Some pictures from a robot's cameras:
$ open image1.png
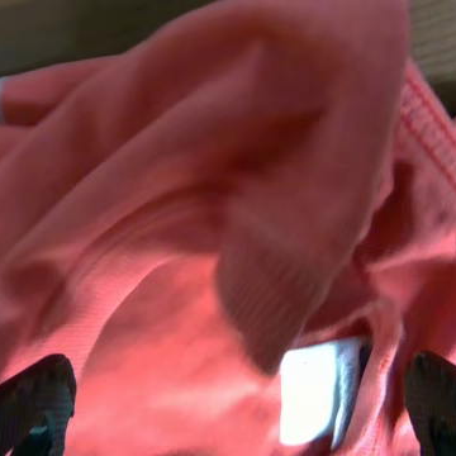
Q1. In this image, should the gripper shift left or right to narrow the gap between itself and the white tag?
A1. Right

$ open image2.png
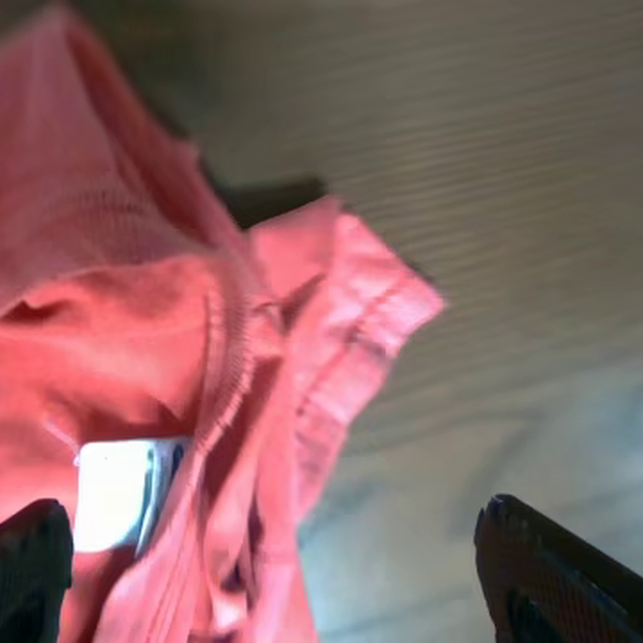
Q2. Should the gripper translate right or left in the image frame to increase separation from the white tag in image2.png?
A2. Right

